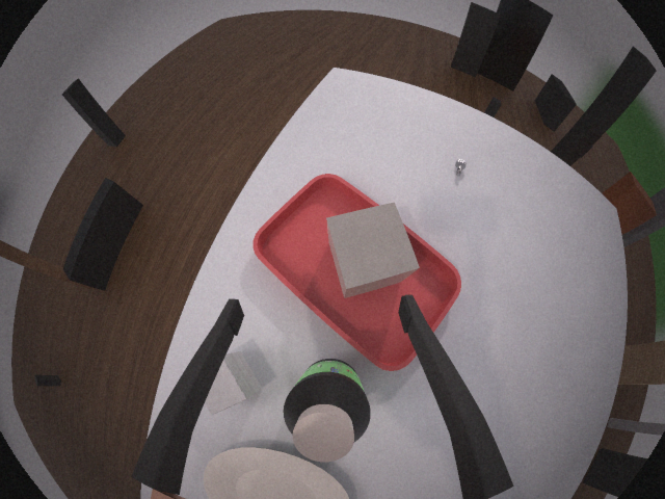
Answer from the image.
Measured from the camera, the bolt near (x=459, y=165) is 25.6 centimeters away.
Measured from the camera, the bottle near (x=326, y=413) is 9.2 centimeters away.
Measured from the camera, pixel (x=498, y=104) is 115.2 centimeters away.
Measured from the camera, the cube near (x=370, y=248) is 17.1 centimeters away.
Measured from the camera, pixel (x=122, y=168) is 154.9 centimeters away.
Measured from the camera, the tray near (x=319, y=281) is 22.2 centimeters away.
